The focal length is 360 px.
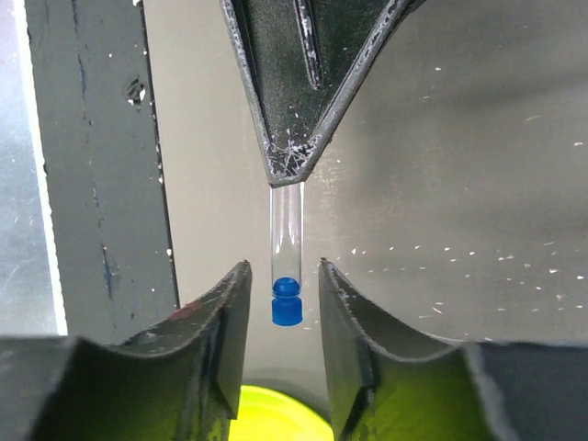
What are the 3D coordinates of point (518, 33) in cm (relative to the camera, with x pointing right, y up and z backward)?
(11.4, 9.6, -18.0)

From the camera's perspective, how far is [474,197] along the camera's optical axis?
192mm

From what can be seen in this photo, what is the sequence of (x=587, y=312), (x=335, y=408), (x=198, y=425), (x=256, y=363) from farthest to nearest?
(x=256, y=363)
(x=587, y=312)
(x=335, y=408)
(x=198, y=425)

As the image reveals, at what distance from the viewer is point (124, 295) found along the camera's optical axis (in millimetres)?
279

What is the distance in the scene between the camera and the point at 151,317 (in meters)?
0.273

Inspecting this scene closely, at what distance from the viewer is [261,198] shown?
0.236 meters

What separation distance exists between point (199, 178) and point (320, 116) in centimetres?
15.4

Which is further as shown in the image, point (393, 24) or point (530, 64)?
point (530, 64)

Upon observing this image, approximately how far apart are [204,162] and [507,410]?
0.794ft

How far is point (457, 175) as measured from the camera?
7.64 inches

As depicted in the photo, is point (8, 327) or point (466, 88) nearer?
point (466, 88)

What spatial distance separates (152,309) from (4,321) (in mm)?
177

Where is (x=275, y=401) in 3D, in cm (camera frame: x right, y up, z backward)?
(-1.2, -11.2, -22.5)

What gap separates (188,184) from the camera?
25.7cm

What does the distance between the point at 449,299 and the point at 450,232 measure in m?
0.037

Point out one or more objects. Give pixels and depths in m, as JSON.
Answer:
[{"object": "blue cap", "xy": [287, 304], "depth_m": 0.135}]

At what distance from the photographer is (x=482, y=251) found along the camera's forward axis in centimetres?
19.2

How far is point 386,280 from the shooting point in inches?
8.30
